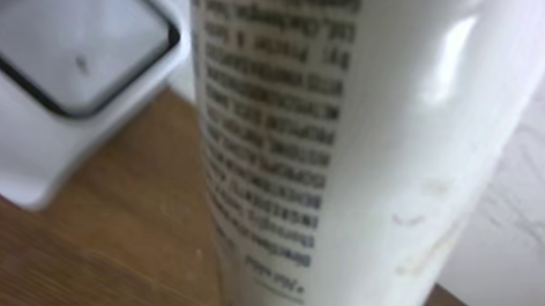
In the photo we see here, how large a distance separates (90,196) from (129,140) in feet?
0.174

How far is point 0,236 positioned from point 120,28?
0.433 ft

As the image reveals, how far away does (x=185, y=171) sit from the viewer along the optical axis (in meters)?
0.302

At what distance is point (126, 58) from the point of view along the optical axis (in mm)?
218

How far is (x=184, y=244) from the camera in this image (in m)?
0.275

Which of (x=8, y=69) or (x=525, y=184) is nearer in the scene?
(x=8, y=69)

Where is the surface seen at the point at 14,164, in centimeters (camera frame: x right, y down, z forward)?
(-13.4, 0.6, 20.3)

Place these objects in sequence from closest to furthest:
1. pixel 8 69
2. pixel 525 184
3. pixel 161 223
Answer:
pixel 8 69, pixel 161 223, pixel 525 184

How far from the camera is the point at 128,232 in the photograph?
0.254 m

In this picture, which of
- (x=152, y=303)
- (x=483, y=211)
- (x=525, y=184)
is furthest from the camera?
(x=483, y=211)

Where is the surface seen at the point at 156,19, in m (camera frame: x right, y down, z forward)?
(-0.069, -0.080, 0.230)

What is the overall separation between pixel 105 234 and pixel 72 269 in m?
0.028

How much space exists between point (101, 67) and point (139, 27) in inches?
1.35

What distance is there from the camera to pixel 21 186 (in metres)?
0.213

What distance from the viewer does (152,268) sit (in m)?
0.254

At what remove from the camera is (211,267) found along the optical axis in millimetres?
281

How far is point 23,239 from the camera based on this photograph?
217 mm

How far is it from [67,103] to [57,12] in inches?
2.00

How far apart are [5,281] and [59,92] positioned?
0.341ft

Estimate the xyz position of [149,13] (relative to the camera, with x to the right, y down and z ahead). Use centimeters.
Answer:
(-7.3, -8.3, 22.9)

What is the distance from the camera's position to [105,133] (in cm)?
19.9

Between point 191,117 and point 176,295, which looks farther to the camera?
point 191,117
